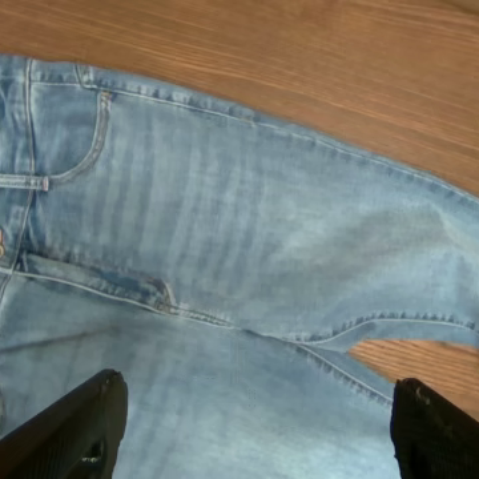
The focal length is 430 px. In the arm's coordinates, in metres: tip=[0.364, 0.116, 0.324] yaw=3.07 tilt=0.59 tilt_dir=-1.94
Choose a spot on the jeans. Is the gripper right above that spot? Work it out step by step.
Jeans: pixel (182, 245)
Spot straight below the gripper: (194, 310)
Error right in the picture: about -0.013 m
Error up in the picture: about 0.063 m
Picture right, in the arm's axes = (cos(yaw), sin(yaw)) = (cos(3.07), sin(3.07)) = (-0.997, 0.072)
Picture up, in the arm's axes = (-sin(yaw), cos(yaw)) = (-0.072, -0.997)
Move = error right * picture right + error up * picture up = -0.013 * (-0.997, 0.072) + 0.063 * (-0.072, -0.997) = (0.008, -0.064) m
New position = tip + move = (0.364, 0.116) + (0.008, -0.064) = (0.372, 0.052) m
Length of the move = sqrt(0.008^2 + (-0.064)^2) = 0.064 m
Lined up (within 0.02 m)? 0.064 >= 0.02, so no
